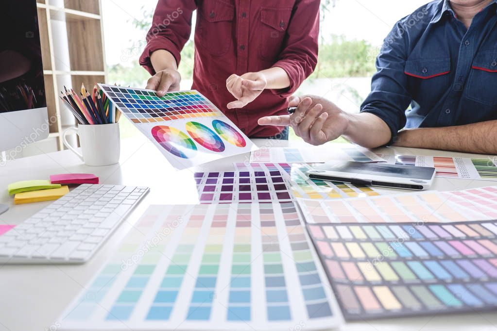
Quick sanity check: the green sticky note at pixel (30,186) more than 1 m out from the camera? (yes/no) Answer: no
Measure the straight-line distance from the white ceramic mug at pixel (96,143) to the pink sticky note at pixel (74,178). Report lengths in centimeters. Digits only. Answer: 12.8
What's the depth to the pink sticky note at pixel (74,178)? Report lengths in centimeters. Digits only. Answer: 75.4
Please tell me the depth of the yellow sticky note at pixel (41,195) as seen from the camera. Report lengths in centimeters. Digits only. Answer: 67.7
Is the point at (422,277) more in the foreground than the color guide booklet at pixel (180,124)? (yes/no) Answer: yes
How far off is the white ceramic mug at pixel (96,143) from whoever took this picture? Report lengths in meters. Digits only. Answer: 0.865
